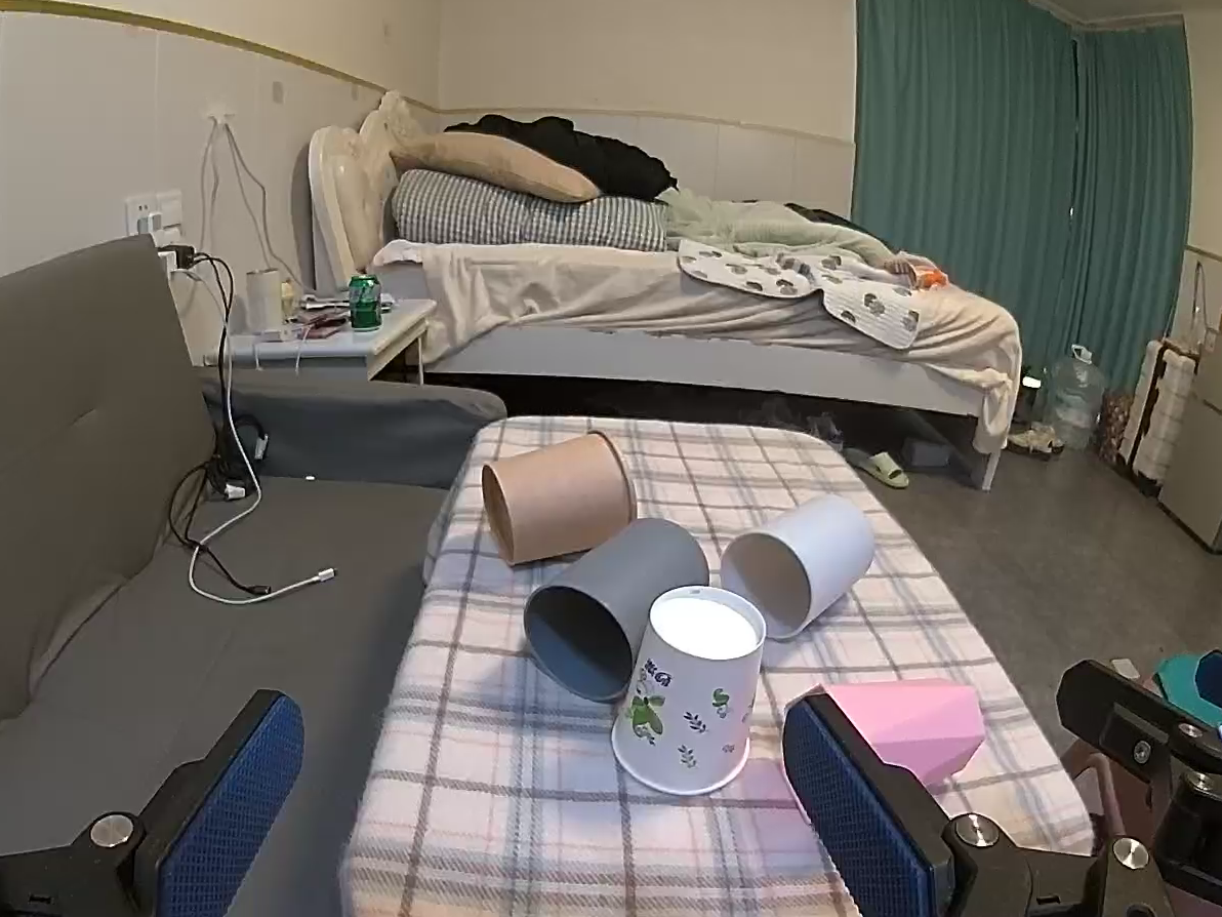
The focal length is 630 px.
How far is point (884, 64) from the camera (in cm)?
223.0
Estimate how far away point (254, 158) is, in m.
1.195
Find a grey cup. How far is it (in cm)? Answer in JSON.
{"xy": [611, 606], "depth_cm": 30.6}
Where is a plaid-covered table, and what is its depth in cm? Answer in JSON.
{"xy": [565, 847], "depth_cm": 25.4}
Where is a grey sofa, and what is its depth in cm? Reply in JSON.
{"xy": [1, 540], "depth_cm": 52.6}
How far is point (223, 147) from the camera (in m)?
1.067
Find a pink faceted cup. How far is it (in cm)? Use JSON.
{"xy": [903, 729], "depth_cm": 23.8}
